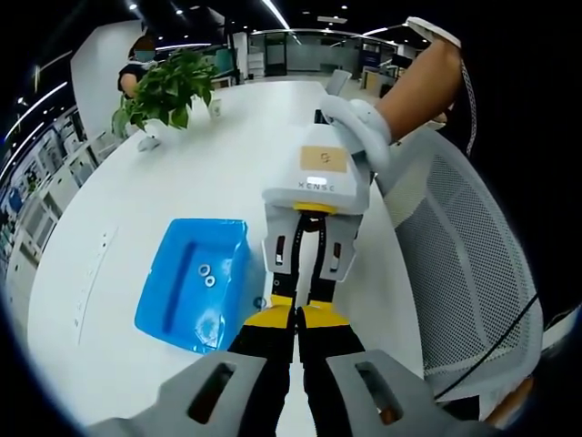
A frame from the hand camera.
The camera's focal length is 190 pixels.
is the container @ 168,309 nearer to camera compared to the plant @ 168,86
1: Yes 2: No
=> 1
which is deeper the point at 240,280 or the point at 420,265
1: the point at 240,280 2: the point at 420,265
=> 2
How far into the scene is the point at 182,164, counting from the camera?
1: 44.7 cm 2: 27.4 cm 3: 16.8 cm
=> 1
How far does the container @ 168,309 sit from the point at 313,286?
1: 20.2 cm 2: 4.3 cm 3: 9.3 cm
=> 1
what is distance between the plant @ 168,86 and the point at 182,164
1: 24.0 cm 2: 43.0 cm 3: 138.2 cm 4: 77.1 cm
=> 1
